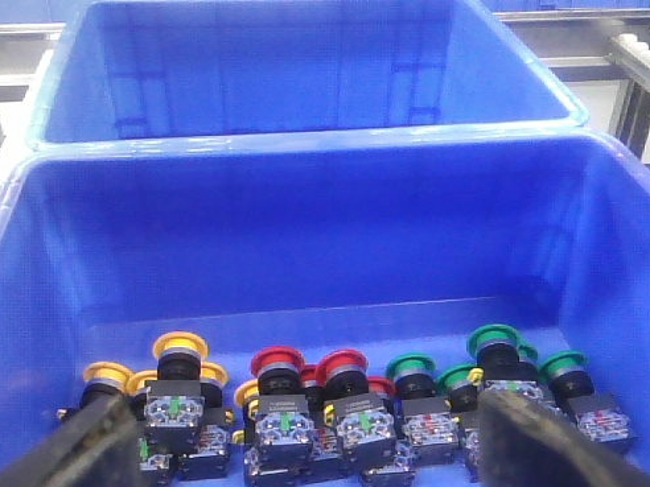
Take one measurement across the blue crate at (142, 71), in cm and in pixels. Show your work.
Physical size ≈ 43.3 cm
Edge pixels: (47, 75), (535, 57)
Size in the image = √((535 − 47)² + (75 − 57)²) = 488 px
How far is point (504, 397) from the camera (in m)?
0.105
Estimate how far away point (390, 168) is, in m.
0.473
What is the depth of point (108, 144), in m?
0.457
